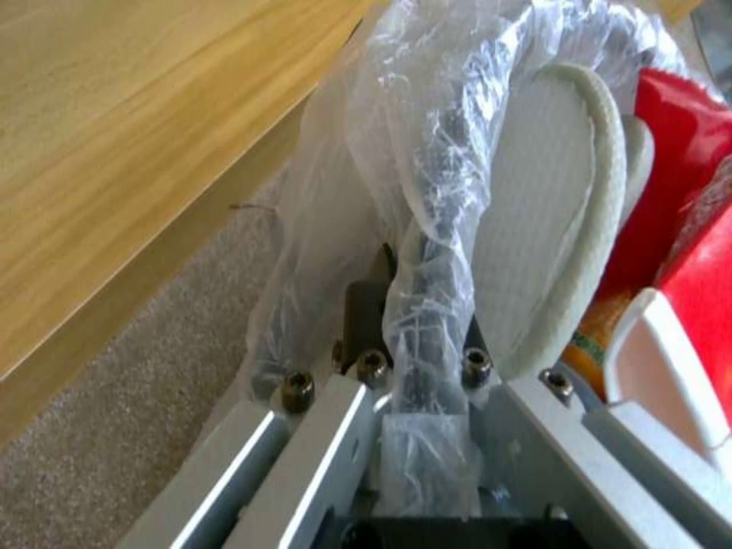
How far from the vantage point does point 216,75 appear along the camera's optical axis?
24.5 centimetres

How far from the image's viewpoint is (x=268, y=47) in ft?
0.879

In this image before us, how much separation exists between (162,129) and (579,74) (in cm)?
21.9

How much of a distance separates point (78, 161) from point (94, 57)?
5.2 cm

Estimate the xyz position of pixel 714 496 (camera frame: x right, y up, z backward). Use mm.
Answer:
(59, -28, -63)

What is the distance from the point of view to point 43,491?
0.769 ft

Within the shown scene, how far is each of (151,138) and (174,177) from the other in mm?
22

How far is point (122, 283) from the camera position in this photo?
211 millimetres

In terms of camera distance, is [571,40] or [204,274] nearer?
[571,40]

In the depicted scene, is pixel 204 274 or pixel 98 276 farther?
pixel 204 274

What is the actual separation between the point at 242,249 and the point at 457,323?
0.831 ft

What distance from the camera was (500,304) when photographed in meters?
0.135

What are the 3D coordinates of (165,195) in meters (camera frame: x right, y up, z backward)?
(-0.115, 0.036, -0.214)

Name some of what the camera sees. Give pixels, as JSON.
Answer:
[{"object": "white slipper", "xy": [549, 222]}]

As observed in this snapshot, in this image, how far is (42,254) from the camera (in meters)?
0.183

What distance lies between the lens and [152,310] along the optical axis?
0.280m

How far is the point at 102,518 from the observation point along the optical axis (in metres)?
0.244

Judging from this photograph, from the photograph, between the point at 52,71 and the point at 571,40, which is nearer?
the point at 571,40
